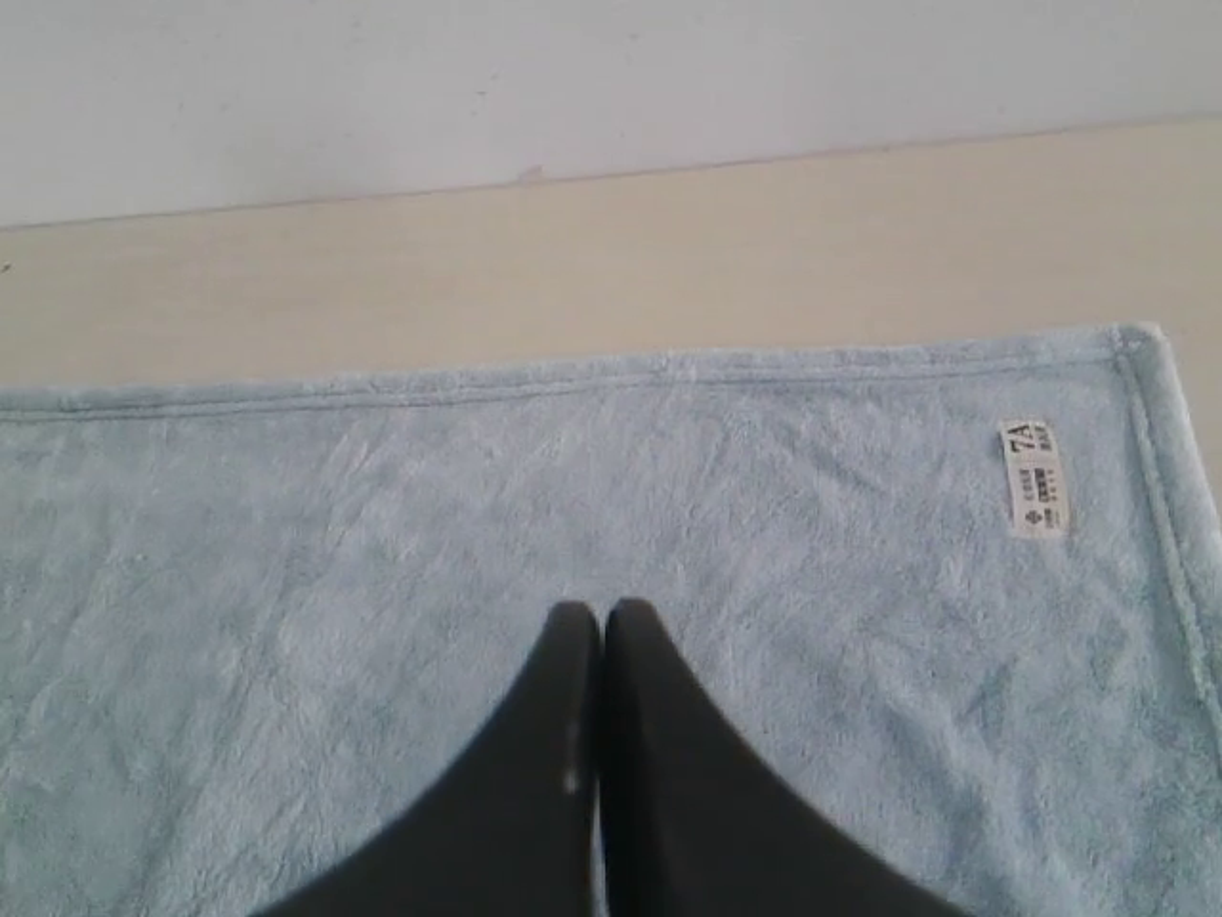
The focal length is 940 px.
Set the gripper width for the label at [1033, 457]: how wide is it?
About 2.1 centimeters, judging by the image.
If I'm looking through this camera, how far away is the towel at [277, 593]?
Estimated at 43.8 centimeters.
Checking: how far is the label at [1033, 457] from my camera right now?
That's 39.7 centimeters.
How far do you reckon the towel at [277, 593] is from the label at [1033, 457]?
Best guess: 34.0 centimeters.
